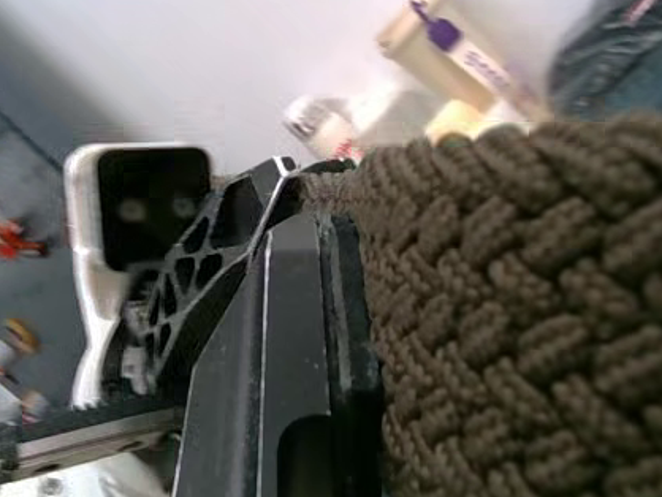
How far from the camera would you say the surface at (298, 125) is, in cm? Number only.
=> 82
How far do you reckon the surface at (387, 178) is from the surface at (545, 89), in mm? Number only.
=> 672
